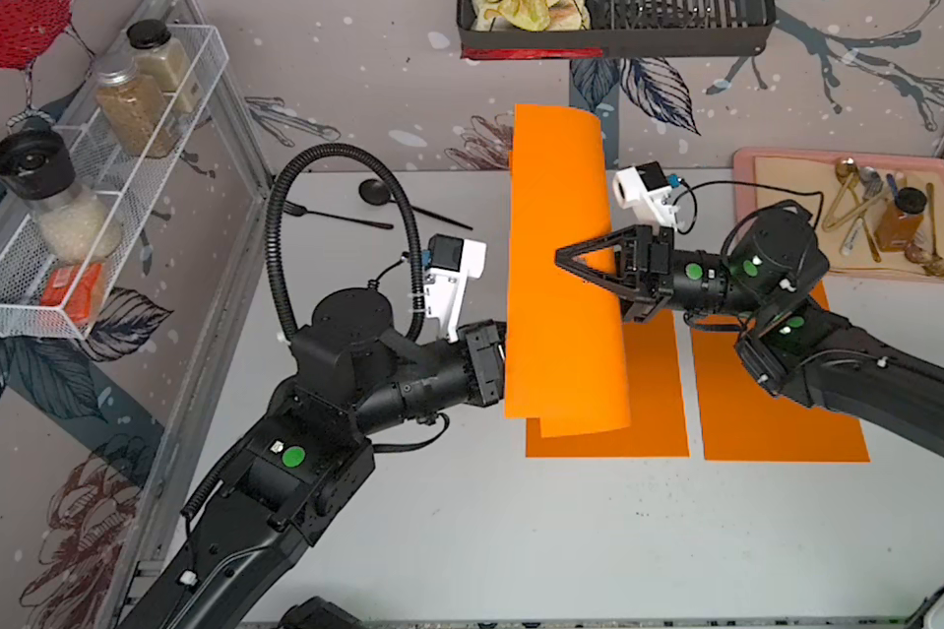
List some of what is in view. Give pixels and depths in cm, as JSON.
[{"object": "small red packet", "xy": [81, 302], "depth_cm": 66.5}, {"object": "pink tray", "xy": [745, 160], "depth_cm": 124.4}, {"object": "tan spice jar", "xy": [156, 53], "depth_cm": 81.5}, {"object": "brown spice jar", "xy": [134, 102], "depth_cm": 76.0}, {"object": "black lid rice jar", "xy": [76, 226], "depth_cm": 68.9}, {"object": "small amber bottle", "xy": [899, 228], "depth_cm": 107.2}]
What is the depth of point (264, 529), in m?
0.473
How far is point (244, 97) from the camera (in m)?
1.161
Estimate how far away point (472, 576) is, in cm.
84.0
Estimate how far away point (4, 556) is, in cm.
72.8
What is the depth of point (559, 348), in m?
0.605
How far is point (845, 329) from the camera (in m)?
0.618
